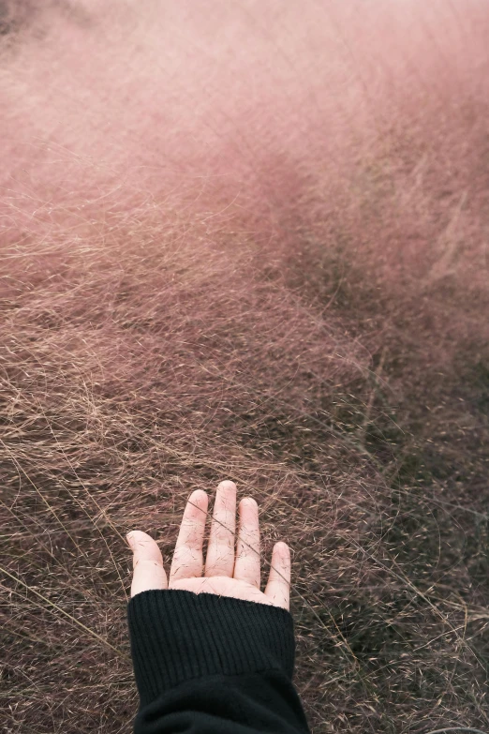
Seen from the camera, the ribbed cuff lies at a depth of 50.8 centimetres.
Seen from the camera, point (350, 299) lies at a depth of 70.8 centimetres.
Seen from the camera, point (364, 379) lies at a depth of 69.2 centimetres.
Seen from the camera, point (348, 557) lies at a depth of 65.1 centimetres.
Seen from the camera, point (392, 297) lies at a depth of 71.6 centimetres.
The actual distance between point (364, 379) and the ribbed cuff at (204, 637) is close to 29.4 centimetres.
